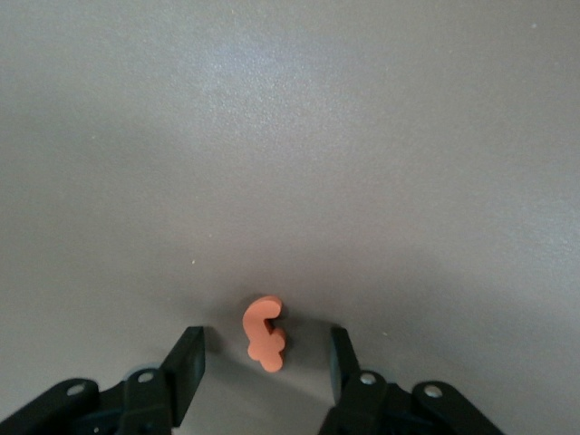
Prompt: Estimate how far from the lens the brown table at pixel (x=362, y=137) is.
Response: I'd say 5.9 in.

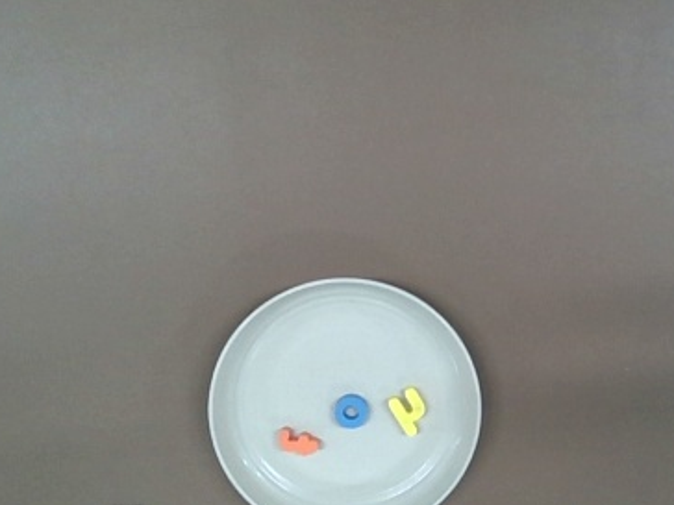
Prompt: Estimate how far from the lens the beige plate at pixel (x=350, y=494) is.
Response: I'd say 21.6 in.

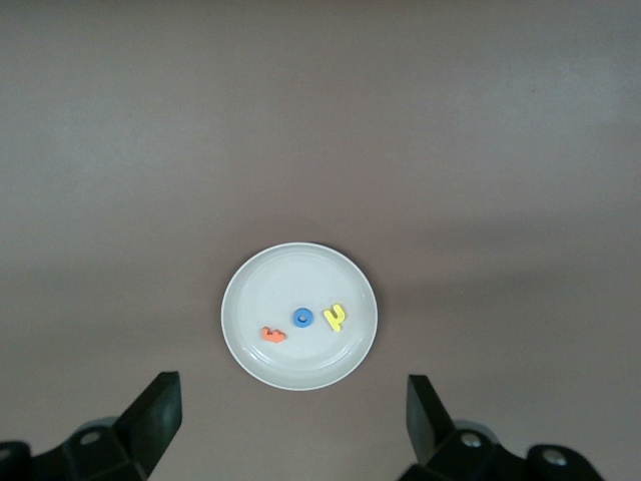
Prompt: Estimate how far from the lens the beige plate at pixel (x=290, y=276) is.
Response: I'd say 19.8 in.

